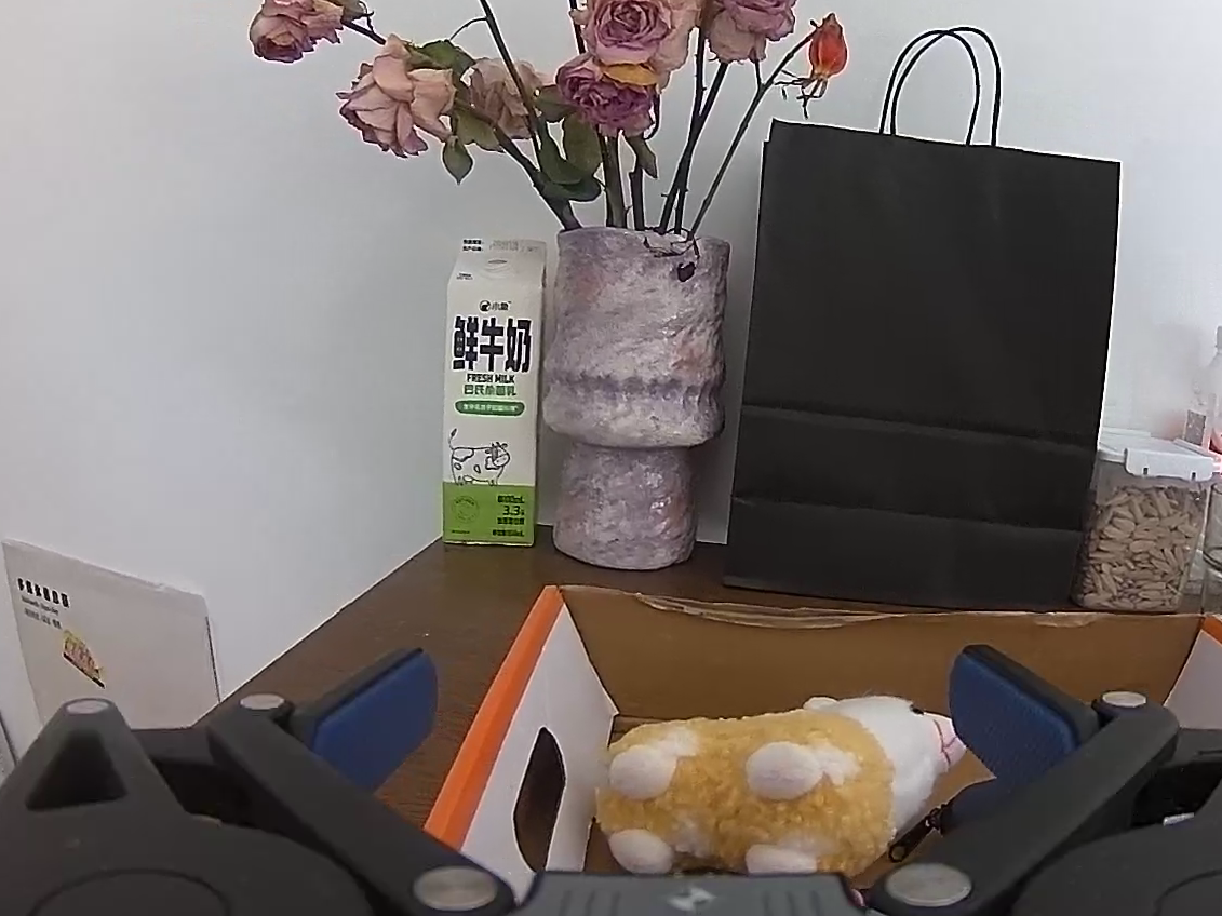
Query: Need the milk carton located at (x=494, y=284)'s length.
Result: Roughly 9.0 inches.
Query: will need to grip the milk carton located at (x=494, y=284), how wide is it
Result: About 2.8 inches across.
